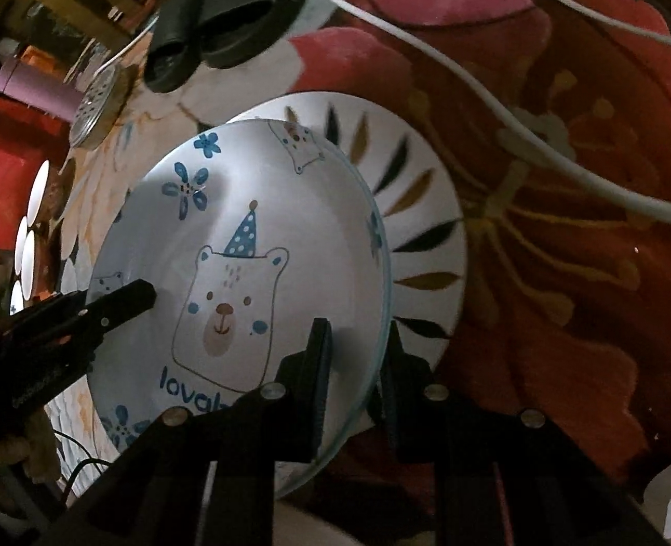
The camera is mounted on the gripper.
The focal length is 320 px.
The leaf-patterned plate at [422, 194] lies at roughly 141 mm from the camera.
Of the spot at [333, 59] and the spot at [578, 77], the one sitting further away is the spot at [333, 59].
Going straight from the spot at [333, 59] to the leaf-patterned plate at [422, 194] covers 143 mm.
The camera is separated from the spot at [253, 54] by 227 mm.
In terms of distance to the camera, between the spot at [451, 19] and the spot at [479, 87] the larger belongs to the spot at [451, 19].
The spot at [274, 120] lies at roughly 136 mm from the camera.
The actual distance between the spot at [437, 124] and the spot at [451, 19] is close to 100 mm.
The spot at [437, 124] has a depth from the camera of 166 mm.
